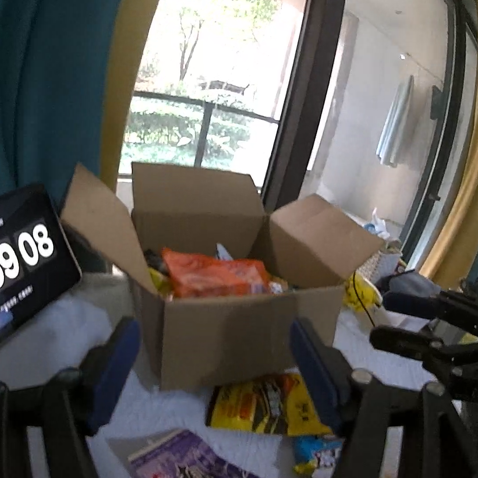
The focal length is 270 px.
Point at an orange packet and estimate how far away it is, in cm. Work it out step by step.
Pixel: (214, 275)
Edges: (168, 272), (268, 285)
Size in the image = √((268 - 168)² + (285 - 272)²) = 101 px
Actual size ≈ 12.6 cm
Depth = focal length × actual size / size in the image = 270 × 12.6 / 101 = 33.7 cm
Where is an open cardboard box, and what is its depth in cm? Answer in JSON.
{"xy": [235, 335], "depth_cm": 28.2}
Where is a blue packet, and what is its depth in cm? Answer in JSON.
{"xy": [316, 452], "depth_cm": 22.1}
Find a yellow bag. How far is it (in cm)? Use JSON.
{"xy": [263, 406], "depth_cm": 27.9}
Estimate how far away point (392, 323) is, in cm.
41.5
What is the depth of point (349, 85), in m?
1.735
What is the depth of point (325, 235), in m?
0.443
